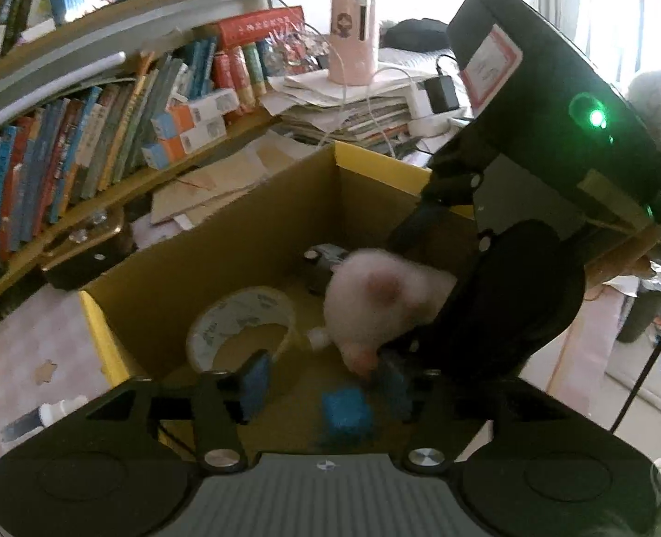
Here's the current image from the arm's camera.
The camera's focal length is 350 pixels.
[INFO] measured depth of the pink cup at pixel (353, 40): 478 mm.
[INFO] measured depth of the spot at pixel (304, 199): 287 mm.
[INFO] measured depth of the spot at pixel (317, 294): 310 mm.
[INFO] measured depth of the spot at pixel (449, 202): 188 mm.
